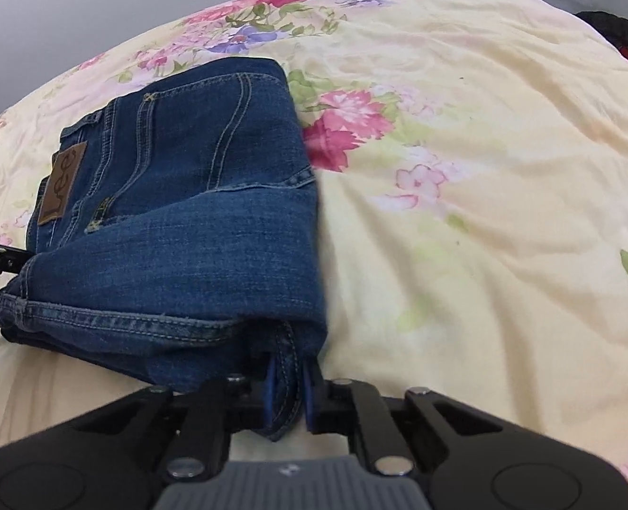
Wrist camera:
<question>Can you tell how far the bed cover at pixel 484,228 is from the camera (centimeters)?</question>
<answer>18.1</answer>
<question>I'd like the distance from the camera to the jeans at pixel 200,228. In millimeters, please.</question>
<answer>160</answer>
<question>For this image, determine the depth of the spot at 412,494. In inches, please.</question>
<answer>1.8</answer>
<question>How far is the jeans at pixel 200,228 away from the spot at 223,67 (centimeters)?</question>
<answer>16.4</answer>
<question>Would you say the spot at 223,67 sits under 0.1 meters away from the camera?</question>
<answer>no</answer>
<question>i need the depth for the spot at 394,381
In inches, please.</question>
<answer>5.5</answer>
